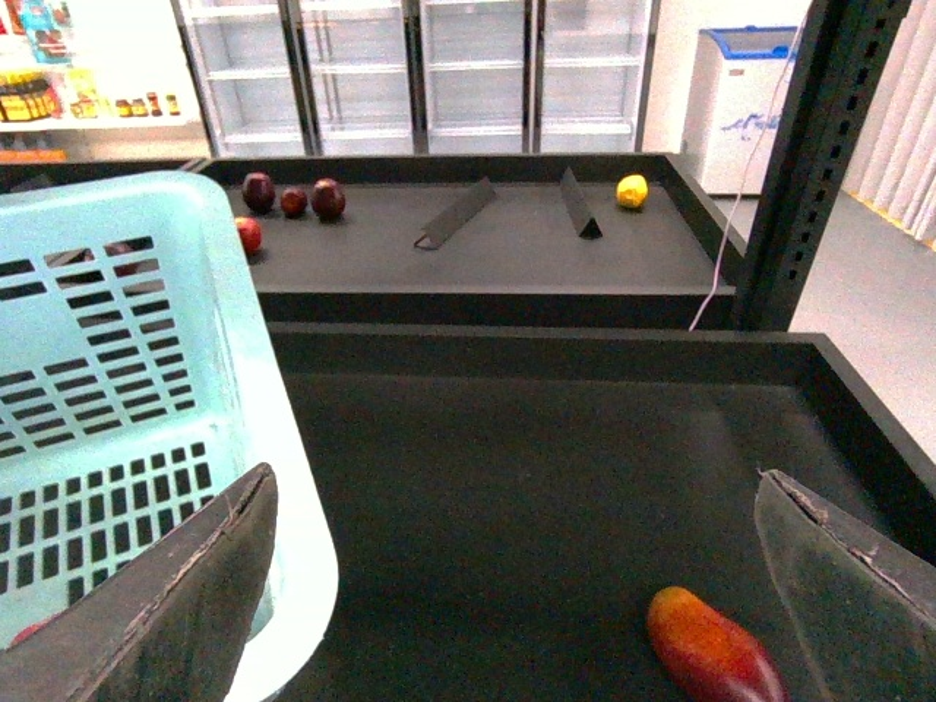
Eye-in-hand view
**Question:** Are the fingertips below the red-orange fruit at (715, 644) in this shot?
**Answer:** no

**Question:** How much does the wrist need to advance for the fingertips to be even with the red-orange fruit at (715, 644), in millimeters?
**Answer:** ~193 mm

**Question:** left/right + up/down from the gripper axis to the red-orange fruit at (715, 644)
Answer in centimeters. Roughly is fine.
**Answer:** 18 cm right and 33 cm down

